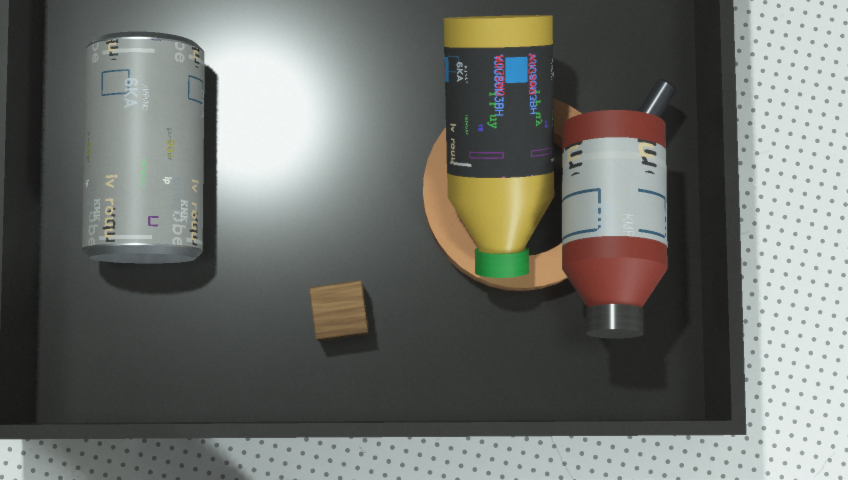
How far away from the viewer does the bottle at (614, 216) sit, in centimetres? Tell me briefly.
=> Maybe 74.9cm.
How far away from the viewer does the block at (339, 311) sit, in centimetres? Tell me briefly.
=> Maybe 81.3cm.
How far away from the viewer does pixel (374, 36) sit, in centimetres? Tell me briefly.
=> Maybe 86.0cm.
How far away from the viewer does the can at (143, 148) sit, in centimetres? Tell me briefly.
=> Maybe 78.7cm.
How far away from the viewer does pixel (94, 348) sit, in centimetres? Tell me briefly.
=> Maybe 84.0cm.
